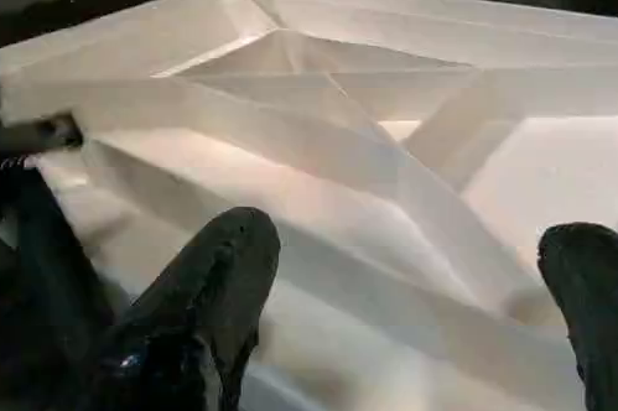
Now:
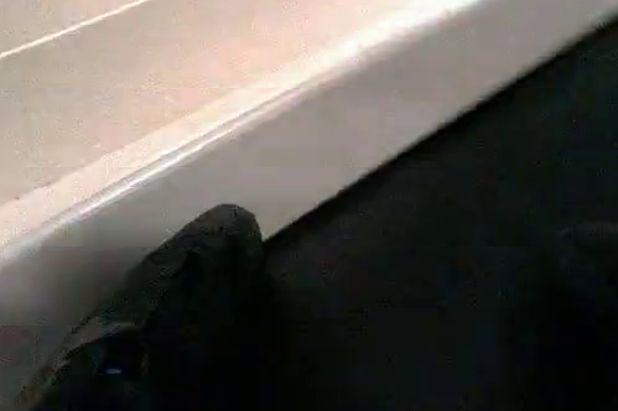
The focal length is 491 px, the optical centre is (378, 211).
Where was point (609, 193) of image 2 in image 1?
out of view
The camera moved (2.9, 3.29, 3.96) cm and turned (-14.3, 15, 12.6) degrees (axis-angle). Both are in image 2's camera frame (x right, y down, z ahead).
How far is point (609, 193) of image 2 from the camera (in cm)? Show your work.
Match in image 1: out of view, so can't triangulate
Depth by eye ≈ 13.3 cm
